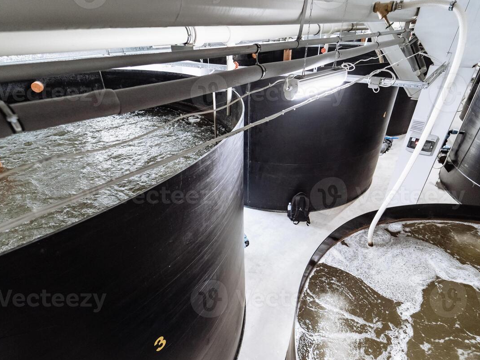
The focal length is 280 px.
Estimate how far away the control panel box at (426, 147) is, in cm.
327.9
